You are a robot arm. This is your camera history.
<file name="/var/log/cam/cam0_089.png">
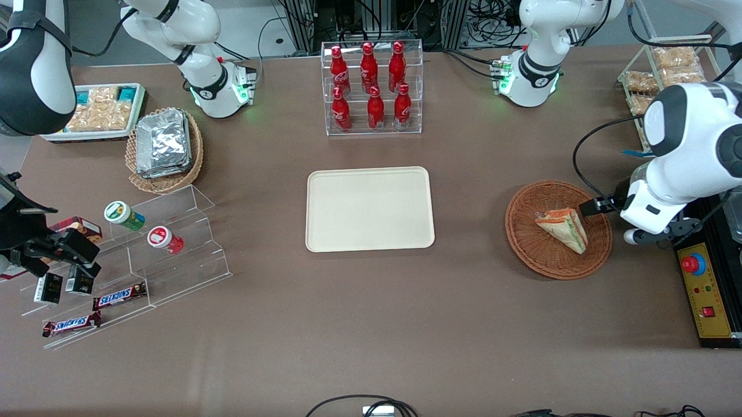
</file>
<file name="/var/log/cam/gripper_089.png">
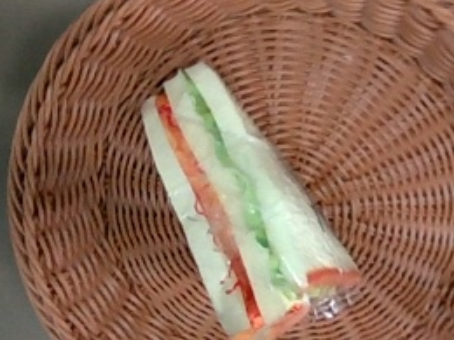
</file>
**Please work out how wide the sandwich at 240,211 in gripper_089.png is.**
Roughly 5.9cm.

